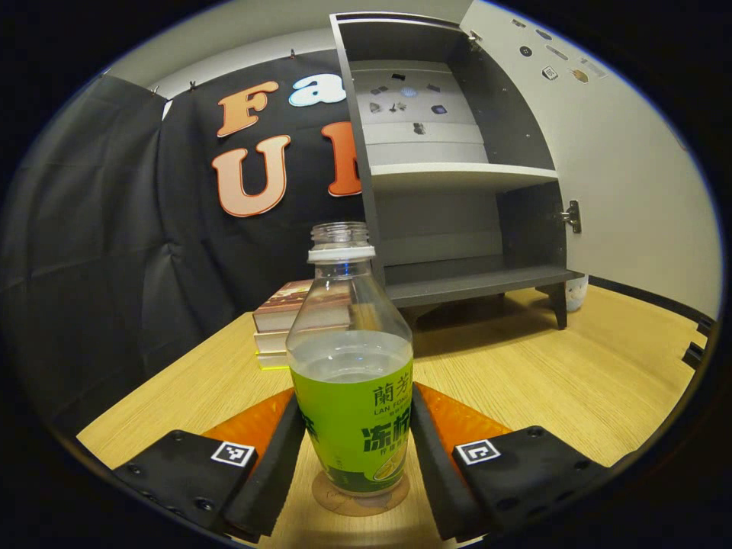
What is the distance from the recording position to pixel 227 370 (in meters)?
0.395

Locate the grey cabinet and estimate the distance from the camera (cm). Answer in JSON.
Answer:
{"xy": [463, 177], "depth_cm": 36.5}

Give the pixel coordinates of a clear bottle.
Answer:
(351, 366)

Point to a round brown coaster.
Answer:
(361, 499)

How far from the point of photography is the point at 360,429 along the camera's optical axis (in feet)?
0.296

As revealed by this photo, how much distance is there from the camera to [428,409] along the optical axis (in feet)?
0.339

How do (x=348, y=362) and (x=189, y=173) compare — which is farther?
(x=189, y=173)

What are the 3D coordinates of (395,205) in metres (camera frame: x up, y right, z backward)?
(0.192, 0.073, -0.574)

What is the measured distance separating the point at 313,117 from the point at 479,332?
3.053 ft

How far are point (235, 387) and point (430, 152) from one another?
2.546ft

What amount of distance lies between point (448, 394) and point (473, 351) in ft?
0.426

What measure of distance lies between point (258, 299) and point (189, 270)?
1.074 feet

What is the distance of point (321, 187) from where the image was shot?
2.460 feet

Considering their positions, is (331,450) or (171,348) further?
(171,348)

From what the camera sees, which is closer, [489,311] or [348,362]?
[348,362]

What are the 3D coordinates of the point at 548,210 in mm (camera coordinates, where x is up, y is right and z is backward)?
(145, 370, -374)

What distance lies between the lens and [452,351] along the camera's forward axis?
15.97 inches

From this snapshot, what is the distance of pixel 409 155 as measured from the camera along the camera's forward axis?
0.589 metres

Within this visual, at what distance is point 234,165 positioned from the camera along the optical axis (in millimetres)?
737

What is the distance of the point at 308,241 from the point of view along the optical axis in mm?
793
